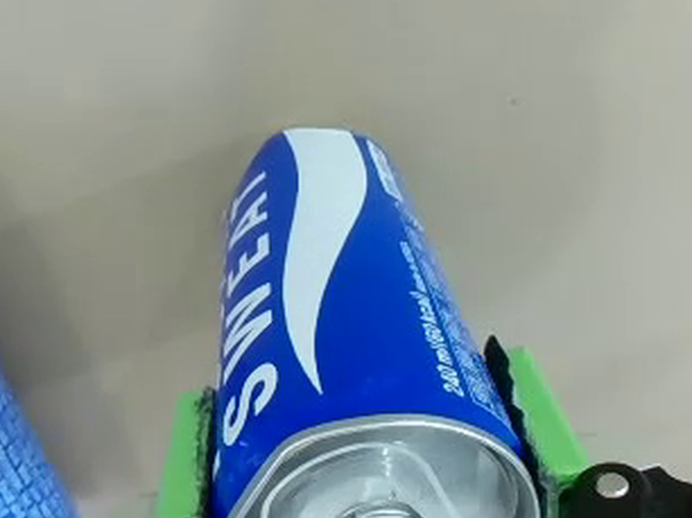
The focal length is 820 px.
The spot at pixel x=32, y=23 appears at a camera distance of 203 mm.
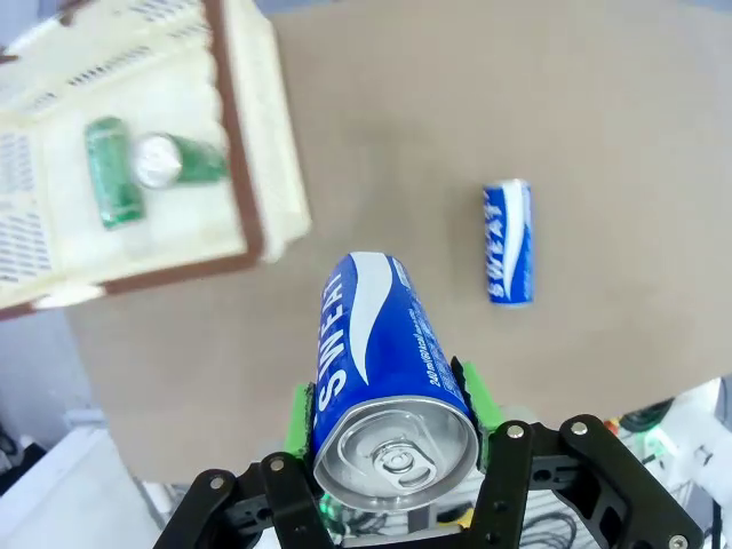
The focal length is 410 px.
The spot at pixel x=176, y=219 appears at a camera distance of 459 mm.
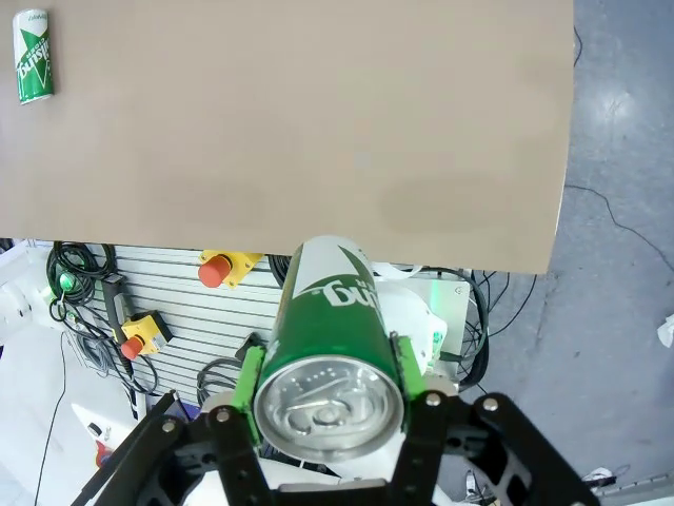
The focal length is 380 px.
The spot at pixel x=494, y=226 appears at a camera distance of 339 mm.
